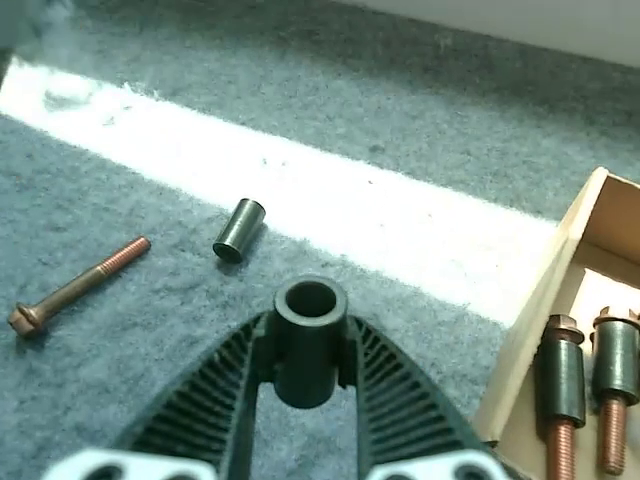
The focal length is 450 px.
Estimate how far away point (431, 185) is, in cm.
28.7
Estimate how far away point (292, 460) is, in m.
0.19
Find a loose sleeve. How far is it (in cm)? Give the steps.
Position in the image: (238, 230)
Opposite edges: (223, 259), (257, 203)
Size in pixels = sqrt((257 - 223)**2 + (259 - 203)**2) = 66 px
Actual size ~ 3.7 cm
Depth = focal length * actual size / size in pixels = 450 * 3.7 / 66 = 25.2 cm
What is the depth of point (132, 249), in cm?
24.8
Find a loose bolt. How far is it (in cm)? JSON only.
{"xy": [79, 285], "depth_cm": 23.2}
